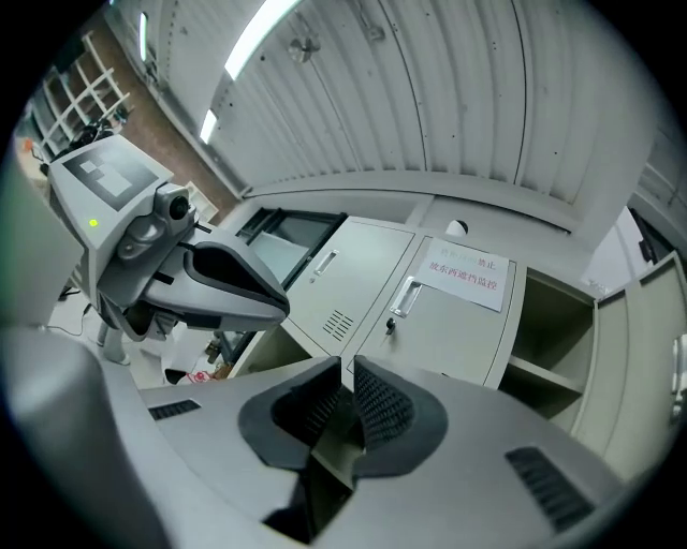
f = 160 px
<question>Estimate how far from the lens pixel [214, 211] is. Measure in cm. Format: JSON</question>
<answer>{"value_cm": 357.6}</answer>
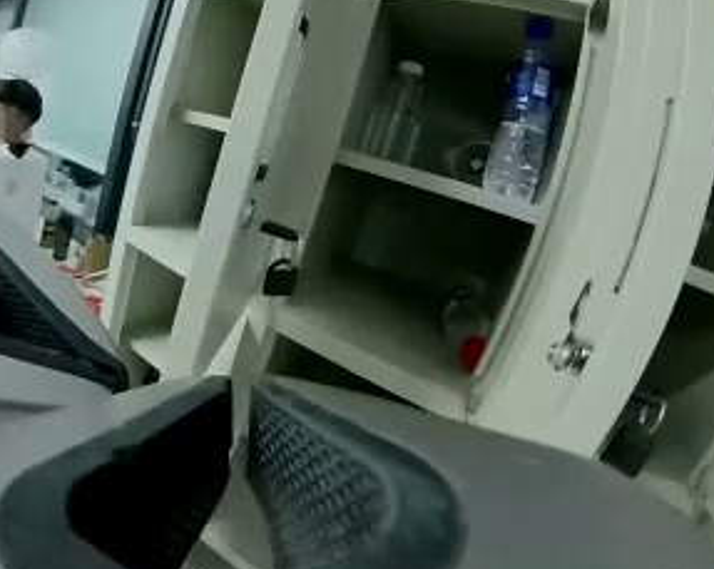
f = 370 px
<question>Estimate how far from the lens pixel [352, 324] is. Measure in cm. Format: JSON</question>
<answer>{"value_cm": 56.1}</answer>
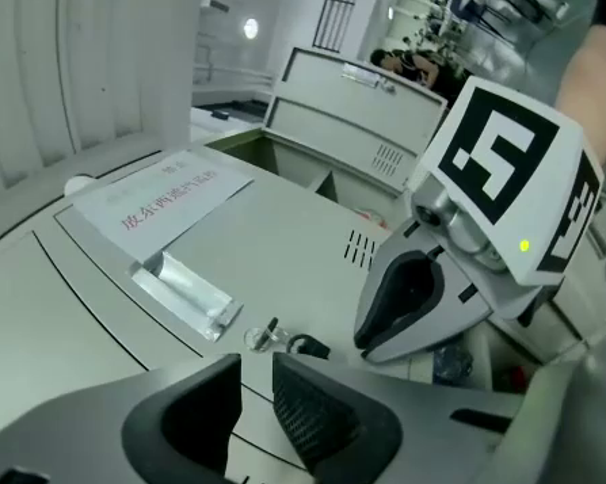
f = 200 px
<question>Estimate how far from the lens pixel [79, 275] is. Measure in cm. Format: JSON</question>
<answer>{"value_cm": 11.5}</answer>
